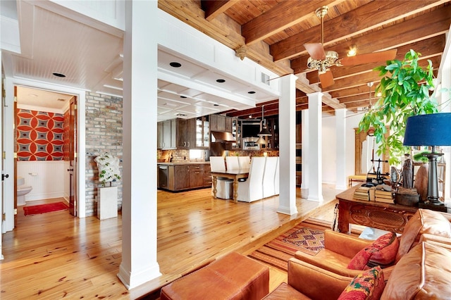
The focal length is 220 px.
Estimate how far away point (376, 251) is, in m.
1.391
